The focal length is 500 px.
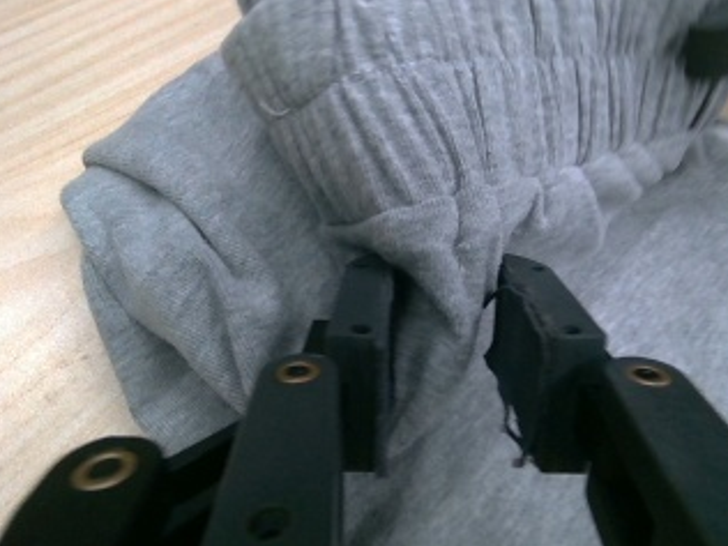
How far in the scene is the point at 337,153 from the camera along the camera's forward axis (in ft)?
0.299

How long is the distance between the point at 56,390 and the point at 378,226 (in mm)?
84

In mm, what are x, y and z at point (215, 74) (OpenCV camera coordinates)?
(-34, -46, 119)

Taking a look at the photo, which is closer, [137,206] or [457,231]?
[457,231]

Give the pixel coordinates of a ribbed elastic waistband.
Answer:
(468, 123)

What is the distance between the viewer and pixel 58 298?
0.127 meters

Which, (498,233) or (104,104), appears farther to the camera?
(104,104)

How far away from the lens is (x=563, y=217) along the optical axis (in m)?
0.108

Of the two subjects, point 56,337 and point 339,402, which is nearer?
point 339,402

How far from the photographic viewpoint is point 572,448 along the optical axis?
73mm

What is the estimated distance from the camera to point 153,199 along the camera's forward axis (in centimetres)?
11.6

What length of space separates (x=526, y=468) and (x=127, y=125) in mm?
122

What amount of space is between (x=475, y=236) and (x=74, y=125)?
12.6cm

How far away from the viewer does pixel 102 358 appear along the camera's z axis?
121 mm

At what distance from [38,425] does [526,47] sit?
133 mm

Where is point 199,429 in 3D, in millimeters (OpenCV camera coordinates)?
(-31, 30, 99)

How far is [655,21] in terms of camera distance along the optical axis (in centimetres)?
11.6

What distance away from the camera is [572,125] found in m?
0.110
